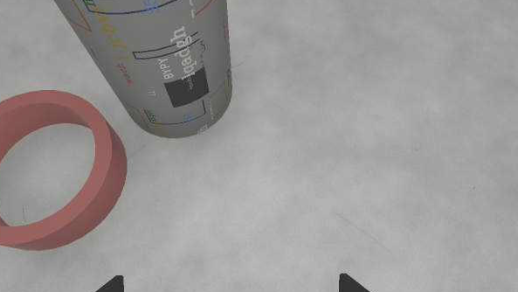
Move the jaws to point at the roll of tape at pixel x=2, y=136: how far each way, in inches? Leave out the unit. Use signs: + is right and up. [-5.7, +3.0]
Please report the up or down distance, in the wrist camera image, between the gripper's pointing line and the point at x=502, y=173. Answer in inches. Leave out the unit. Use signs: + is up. +2.1
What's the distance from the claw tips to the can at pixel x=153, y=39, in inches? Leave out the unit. 4.6
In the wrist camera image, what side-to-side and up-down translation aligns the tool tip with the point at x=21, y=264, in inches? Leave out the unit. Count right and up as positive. [-4.8, +0.1]
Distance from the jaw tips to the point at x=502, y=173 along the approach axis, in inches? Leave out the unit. 1.5
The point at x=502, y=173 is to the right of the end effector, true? Yes
